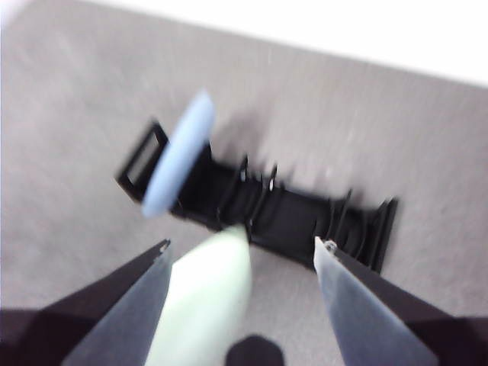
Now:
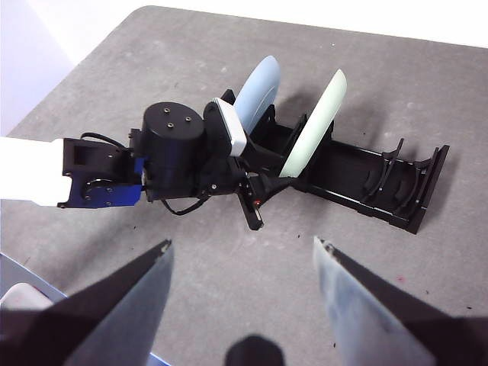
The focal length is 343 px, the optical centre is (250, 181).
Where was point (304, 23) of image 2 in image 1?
[238, 32]
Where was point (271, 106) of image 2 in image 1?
[207, 146]
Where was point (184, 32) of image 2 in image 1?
[98, 34]
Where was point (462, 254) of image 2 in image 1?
hidden
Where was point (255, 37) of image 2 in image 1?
[184, 47]
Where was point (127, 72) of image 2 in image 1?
[27, 84]
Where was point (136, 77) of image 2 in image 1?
[39, 92]
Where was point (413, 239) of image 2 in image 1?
hidden
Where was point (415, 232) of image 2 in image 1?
hidden
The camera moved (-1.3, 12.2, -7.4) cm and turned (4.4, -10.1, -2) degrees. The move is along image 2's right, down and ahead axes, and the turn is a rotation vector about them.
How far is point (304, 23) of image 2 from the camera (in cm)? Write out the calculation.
Same point in image 1: (238, 32)
Lens distortion: small
With the camera's turn undone = (238, 32) rotated by (-4.4, 10.1, 2) degrees = (303, 62)
Disparity in y = 62 - 23 = 39 px
Pixels from centre = 62 - 181 = -119 px
Depth = (focal length × move down - pixels from centre × move ahead) / disparity = (343 × 12.2 - (-119) × (-7.4)) / 39 = (4184.6 - 880.6) / 39 = 3304 / 39 = 84.7 cm
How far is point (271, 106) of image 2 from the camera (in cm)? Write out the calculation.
Same point in image 1: (207, 146)
Lens distortion: small
With the camera's turn undone = (207, 146) rotated by (-4.4, 10.1, 2) degrees = (269, 172)
Disparity in y = 172 - 106 = 66 px
Pixels from centre = 172 - 181 = -9 px
Depth = (focal length × move down - pixels from centre × move ahead) / disparity = (343 × 12.2 - (-9) × (-7.4)) / 66 = (4184.6 - 66.6) / 66 = 4118 / 66 = 62.4 cm
